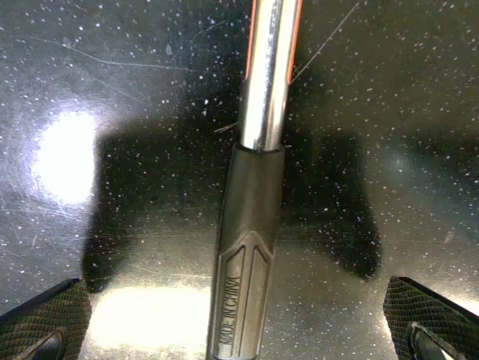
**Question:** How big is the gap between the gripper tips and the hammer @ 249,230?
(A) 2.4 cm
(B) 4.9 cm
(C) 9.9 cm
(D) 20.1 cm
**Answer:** A

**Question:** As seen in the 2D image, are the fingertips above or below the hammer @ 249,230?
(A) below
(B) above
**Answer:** A

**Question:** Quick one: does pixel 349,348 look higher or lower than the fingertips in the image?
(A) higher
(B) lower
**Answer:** B

